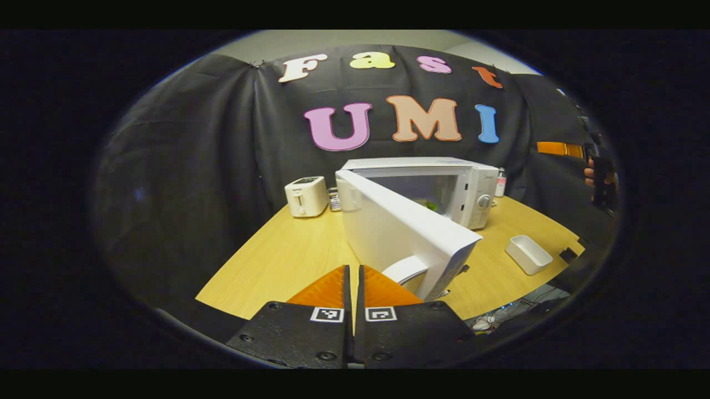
The wooden table seen at (288, 260) — depth?
Approx. 395 millimetres
What distance separates the handle seen at (407, 268) from the camera?
Approx. 132 millimetres
Does the gap between the lens and the toaster seen at (306, 195) exceed 300 millimetres? Write 1 for yes and 0 for no.
1
What's the distance from my viewpoint to the point at (368, 70)?
Approx. 620 millimetres
Checking: how far is the point at (349, 99) from my camera right now?
Approx. 692 millimetres
